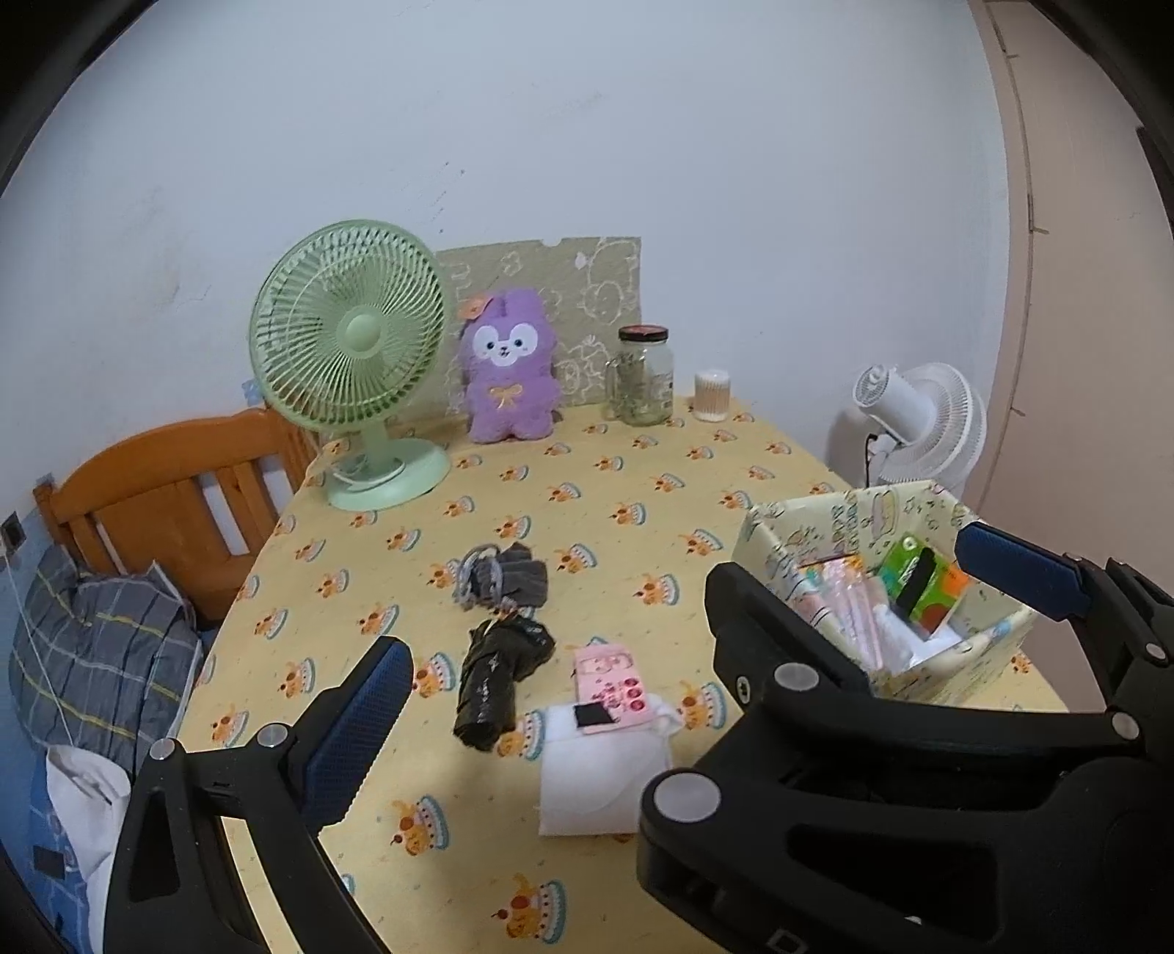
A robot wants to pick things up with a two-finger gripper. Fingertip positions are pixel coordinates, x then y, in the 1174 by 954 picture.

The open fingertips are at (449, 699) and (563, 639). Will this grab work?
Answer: Yes

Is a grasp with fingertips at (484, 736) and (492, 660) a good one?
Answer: No

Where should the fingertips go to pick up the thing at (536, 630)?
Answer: [[455, 664], [538, 693]]

